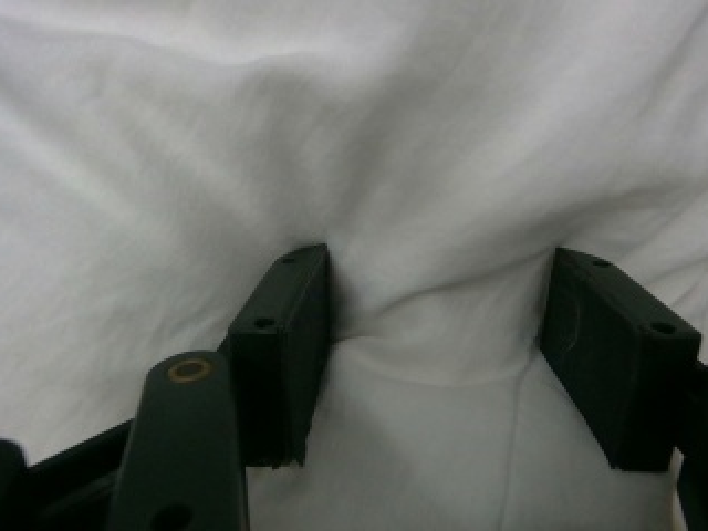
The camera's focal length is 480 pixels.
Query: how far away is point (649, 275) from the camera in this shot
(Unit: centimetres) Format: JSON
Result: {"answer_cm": 10.3}
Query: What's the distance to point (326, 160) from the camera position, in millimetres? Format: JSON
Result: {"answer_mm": 114}
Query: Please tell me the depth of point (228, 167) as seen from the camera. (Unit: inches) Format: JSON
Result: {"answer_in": 4.9}
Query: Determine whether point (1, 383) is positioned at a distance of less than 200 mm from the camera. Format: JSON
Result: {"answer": true}
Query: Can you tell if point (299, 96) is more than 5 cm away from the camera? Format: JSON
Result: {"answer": true}
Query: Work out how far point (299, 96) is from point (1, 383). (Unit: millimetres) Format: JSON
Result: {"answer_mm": 102}
